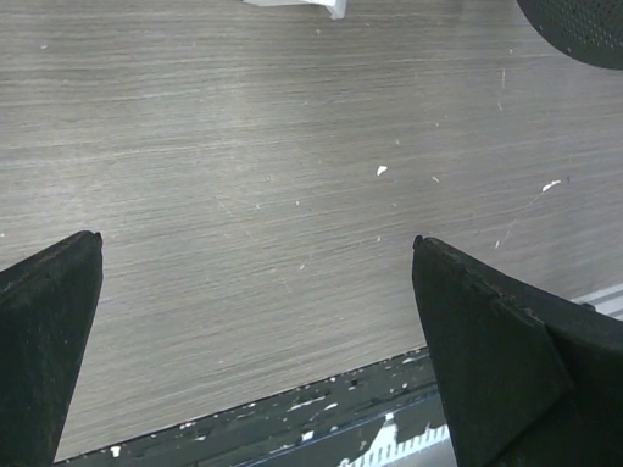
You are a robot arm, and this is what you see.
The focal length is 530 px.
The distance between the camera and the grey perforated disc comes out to 331 mm.
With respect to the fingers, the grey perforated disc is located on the right.
